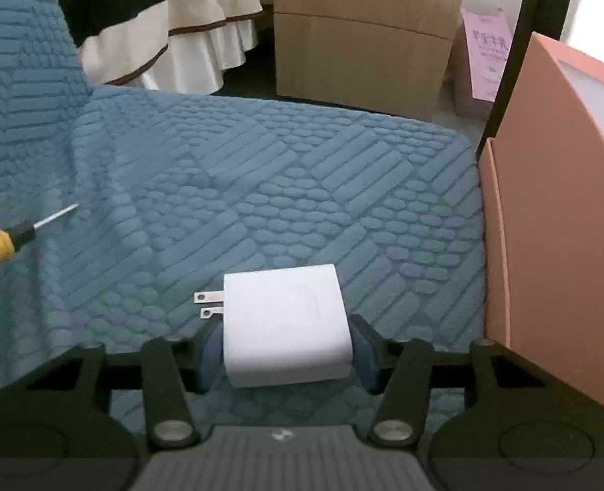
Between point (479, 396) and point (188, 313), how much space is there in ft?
0.53

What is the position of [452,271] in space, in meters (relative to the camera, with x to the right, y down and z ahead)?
(0.088, 0.015, 0.206)

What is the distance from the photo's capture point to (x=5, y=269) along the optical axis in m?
0.21

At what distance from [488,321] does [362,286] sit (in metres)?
0.07

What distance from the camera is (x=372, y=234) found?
0.22 metres

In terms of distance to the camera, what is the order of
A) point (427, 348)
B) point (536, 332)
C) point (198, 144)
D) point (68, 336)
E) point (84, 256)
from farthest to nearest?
point (198, 144), point (84, 256), point (68, 336), point (536, 332), point (427, 348)

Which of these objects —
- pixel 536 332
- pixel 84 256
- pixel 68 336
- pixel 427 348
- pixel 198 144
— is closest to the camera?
pixel 427 348

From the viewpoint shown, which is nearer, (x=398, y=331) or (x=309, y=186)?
(x=398, y=331)

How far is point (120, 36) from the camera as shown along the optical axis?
1.210 feet

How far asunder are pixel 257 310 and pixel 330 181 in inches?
5.25

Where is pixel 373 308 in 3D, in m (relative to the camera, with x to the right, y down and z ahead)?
(0.038, 0.033, 0.195)

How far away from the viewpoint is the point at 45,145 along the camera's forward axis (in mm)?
283

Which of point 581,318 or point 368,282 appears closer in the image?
point 581,318

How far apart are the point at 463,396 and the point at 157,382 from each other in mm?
147

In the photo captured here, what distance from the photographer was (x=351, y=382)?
0.17m

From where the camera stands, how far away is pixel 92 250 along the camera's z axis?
0.22 meters

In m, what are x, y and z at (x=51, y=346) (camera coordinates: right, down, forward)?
(-0.144, 0.061, 0.176)

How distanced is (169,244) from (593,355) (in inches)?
8.72

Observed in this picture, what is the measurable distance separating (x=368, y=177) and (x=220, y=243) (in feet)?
0.35

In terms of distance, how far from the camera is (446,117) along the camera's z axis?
0.94 m

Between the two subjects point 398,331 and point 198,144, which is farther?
point 198,144

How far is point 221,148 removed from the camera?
270 mm

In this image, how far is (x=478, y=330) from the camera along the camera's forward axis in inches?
7.16
